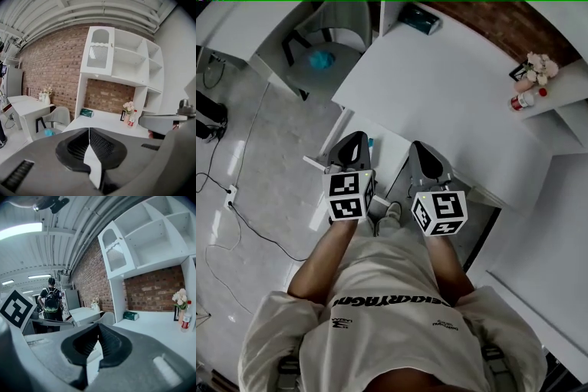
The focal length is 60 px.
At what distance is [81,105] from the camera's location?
757 mm

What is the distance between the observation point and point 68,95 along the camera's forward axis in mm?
907

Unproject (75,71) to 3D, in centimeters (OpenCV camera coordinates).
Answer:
(-36.3, -44.1, 84.8)

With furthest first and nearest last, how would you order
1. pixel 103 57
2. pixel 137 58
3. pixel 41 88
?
pixel 41 88 > pixel 137 58 > pixel 103 57

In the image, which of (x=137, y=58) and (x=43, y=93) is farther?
(x=43, y=93)

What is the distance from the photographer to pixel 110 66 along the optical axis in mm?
512

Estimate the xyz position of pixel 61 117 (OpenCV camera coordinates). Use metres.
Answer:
(-0.572, 0.323, 0.788)

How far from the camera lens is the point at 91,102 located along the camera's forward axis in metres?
0.91

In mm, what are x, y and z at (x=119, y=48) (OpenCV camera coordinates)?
(246, -518, 494)

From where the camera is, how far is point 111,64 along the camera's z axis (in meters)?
0.51

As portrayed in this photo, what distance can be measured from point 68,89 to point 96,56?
67.1cm

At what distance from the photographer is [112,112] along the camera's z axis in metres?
0.92

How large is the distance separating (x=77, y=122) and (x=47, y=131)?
48.2 centimetres

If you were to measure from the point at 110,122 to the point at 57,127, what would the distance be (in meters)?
0.97

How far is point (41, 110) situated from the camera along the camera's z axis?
62.1cm

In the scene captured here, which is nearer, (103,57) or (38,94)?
(103,57)

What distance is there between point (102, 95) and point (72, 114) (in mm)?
642

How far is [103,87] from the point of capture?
0.87 meters

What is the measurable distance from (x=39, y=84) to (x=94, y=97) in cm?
131.1

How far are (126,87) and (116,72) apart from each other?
279mm

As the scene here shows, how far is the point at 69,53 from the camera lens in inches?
31.33

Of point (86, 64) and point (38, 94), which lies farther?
point (38, 94)

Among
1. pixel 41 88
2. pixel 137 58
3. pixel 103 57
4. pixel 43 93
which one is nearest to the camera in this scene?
pixel 103 57
